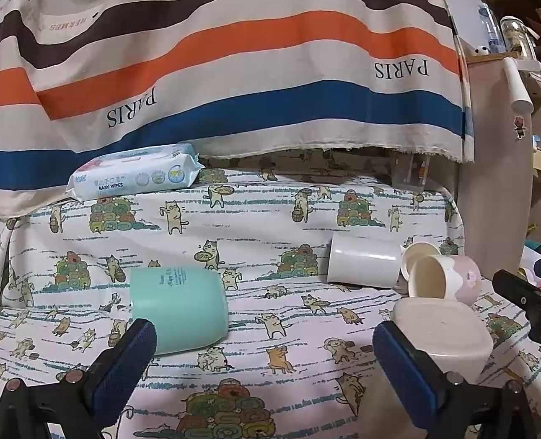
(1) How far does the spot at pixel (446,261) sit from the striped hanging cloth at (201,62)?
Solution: 48 centimetres
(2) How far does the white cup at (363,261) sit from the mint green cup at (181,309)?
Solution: 27 centimetres
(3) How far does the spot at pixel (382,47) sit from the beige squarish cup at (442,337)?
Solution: 52 centimetres
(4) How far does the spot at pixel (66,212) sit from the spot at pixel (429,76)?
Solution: 65 centimetres
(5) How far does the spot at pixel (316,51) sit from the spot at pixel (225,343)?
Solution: 44 centimetres
